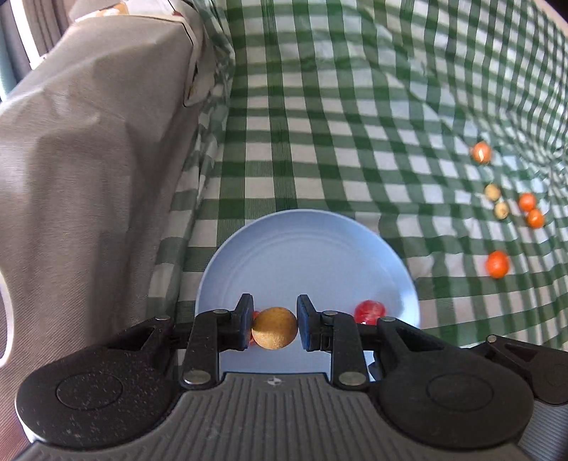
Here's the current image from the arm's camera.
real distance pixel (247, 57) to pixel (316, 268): 385 millimetres
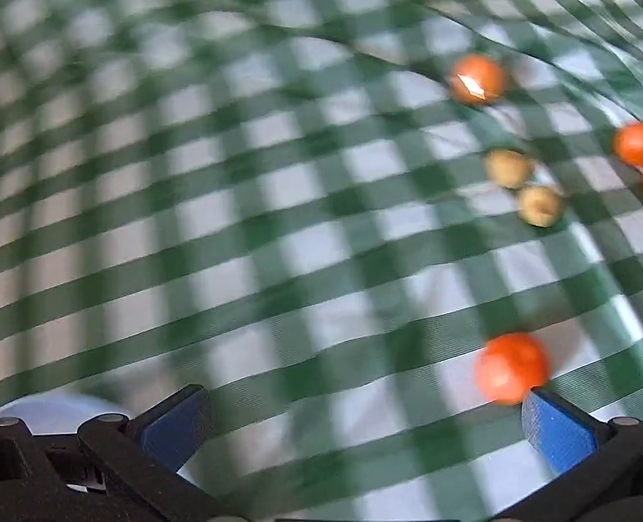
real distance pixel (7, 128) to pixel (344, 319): 388 millimetres
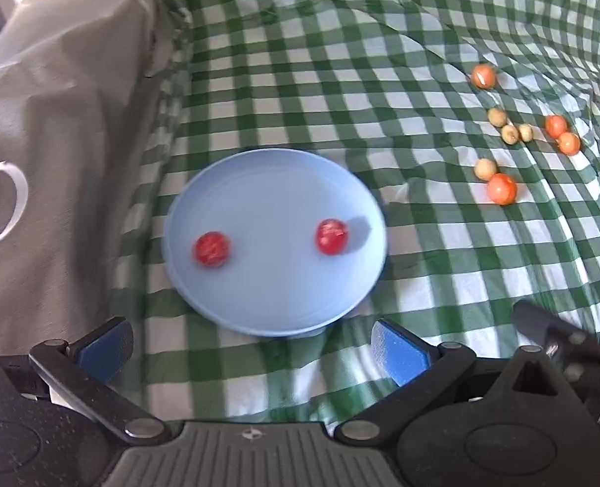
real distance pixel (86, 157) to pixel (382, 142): 324 millimetres
